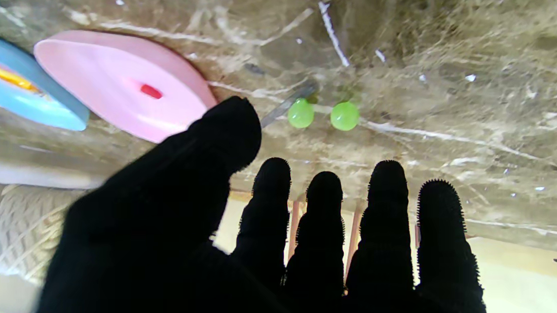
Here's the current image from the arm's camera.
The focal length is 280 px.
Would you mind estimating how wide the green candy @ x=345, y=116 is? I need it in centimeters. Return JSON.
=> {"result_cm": 2.1}
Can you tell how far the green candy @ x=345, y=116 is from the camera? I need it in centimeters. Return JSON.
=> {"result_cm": 19.9}
